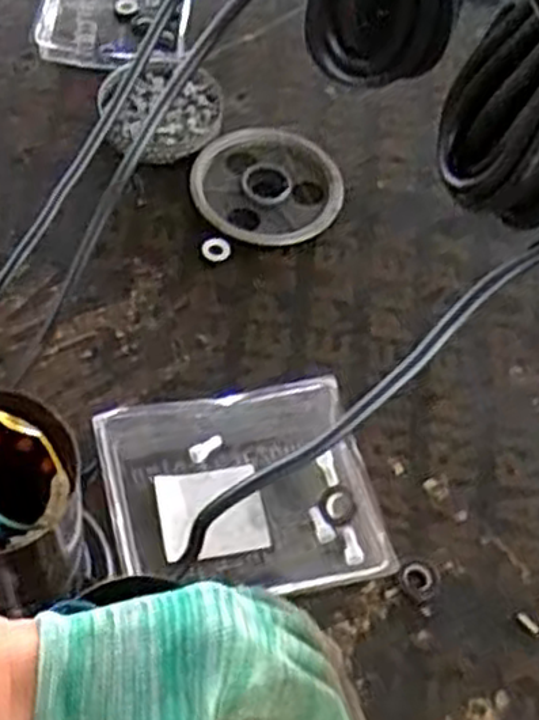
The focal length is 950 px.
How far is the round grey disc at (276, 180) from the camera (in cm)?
79.9
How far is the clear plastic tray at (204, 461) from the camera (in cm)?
63.9
